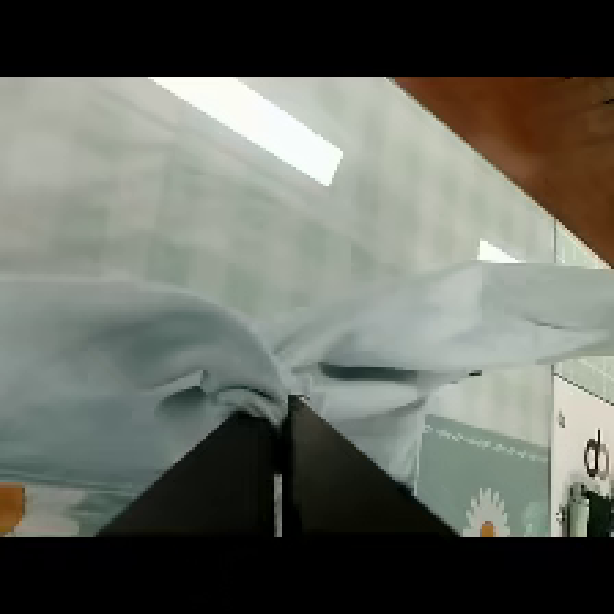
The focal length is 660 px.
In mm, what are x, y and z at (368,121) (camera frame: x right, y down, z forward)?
(92, -219, 737)

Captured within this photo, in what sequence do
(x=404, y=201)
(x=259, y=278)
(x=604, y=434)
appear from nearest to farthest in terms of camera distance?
1. (x=259, y=278)
2. (x=404, y=201)
3. (x=604, y=434)

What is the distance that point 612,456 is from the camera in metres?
1.091

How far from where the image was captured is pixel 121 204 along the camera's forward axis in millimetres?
503

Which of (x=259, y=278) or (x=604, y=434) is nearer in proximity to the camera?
(x=259, y=278)

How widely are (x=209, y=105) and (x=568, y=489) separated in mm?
762

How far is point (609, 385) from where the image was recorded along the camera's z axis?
44.22 inches

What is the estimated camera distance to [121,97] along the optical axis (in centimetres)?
51.7

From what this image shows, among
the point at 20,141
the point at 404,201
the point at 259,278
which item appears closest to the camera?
the point at 20,141

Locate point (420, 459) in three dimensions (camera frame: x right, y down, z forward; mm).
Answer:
(149, 157, 728)

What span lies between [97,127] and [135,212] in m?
0.069

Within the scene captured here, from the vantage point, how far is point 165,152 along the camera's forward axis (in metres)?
0.538

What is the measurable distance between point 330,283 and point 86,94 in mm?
286

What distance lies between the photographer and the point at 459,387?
80.0 centimetres

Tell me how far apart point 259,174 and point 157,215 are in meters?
0.125

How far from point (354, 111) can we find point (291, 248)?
0.657ft

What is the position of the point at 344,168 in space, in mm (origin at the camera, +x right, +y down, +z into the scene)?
(61, -157, 695)

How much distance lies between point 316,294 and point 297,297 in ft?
0.087

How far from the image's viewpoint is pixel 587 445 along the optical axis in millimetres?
1033

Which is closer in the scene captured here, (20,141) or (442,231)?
(20,141)

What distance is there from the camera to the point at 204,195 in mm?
559

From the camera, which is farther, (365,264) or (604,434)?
(604,434)

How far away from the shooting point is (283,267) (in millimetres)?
614
